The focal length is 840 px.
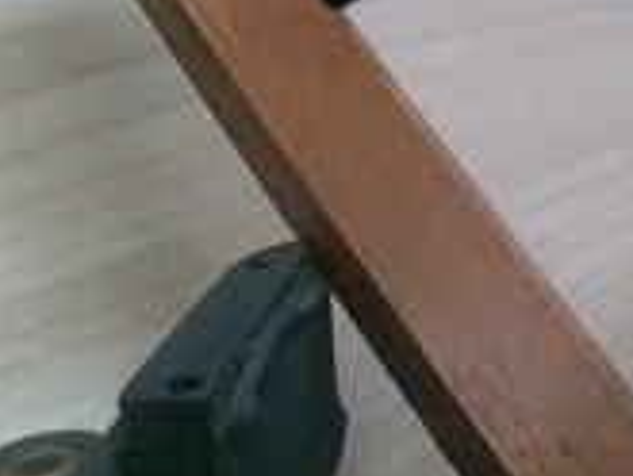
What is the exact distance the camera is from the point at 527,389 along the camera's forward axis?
0.257 feet

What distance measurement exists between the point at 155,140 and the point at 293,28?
58mm

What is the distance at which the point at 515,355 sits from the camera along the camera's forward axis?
0.080m

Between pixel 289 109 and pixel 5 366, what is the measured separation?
5.8cm

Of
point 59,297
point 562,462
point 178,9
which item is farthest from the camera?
point 59,297

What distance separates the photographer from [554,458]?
0.075 meters

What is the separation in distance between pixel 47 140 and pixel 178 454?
0.279ft

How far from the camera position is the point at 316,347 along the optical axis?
89mm

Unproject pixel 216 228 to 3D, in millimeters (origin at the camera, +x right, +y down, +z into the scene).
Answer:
(-15, -2, 143)

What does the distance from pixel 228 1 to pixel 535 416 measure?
56mm

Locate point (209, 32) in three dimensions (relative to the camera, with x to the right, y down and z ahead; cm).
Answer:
(-1.1, -2.2, 9.4)

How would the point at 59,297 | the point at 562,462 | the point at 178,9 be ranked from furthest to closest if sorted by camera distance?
the point at 59,297 → the point at 178,9 → the point at 562,462

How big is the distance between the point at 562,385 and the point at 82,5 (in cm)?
11.9

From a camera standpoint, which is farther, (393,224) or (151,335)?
(151,335)

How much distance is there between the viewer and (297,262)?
0.091 meters

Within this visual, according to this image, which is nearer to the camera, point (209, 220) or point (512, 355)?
point (512, 355)

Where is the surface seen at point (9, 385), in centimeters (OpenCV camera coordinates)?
(-3.9, 2.0, 12.1)

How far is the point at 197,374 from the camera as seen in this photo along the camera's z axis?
74 mm

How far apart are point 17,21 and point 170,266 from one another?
53mm

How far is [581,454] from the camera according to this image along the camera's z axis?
0.248ft

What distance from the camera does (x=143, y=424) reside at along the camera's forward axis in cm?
7.1

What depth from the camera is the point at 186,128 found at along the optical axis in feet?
0.501
